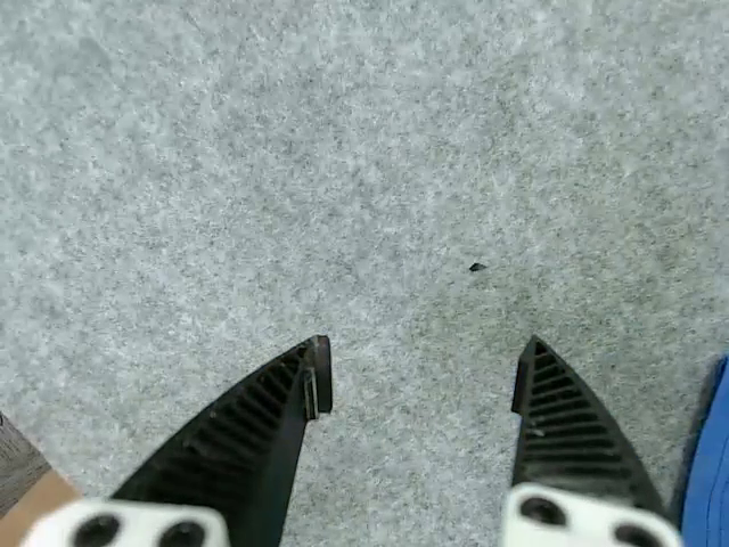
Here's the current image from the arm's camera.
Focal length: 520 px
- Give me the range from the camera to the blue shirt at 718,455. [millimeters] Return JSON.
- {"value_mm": 231}
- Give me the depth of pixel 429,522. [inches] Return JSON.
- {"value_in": 10.2}
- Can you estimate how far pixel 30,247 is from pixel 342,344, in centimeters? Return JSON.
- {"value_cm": 15.3}
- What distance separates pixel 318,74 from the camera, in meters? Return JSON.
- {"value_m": 0.223}
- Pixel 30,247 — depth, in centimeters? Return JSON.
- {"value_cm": 24.4}
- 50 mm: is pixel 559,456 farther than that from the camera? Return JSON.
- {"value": true}
